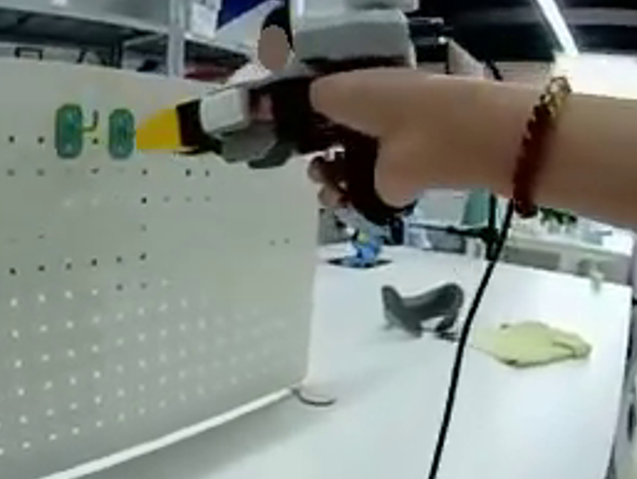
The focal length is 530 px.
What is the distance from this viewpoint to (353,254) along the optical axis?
6.053 feet

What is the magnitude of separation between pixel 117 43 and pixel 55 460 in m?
2.932

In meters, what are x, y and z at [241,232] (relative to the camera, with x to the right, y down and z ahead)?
(-0.083, -0.008, 0.562)

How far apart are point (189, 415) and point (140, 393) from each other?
0.263 ft

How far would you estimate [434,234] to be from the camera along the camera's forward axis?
244.0 centimetres

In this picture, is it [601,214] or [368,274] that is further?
[368,274]

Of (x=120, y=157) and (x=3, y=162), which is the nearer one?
(x=3, y=162)

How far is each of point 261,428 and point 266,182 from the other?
27.8 centimetres

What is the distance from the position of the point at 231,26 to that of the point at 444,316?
353.8 cm

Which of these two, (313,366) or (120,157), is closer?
(120,157)

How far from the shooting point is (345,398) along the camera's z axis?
0.676 metres

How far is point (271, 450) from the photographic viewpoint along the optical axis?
20.57 inches

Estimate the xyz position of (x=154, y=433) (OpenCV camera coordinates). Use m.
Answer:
(-0.163, 0.199, 0.494)

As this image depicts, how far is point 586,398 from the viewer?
2.332ft

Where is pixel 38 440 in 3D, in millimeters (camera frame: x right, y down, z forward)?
(-237, 175, 383)

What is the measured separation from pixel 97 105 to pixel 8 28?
2.413 meters

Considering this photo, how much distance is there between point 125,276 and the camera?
44.4 cm

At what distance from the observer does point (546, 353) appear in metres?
0.889

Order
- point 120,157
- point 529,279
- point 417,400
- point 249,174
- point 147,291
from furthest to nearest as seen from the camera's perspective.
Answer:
point 529,279
point 417,400
point 249,174
point 147,291
point 120,157

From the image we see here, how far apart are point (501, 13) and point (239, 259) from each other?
17.994 ft

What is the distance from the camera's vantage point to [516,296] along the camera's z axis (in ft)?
4.587

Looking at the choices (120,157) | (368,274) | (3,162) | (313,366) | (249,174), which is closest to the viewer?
(3,162)

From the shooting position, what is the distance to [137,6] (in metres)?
3.045
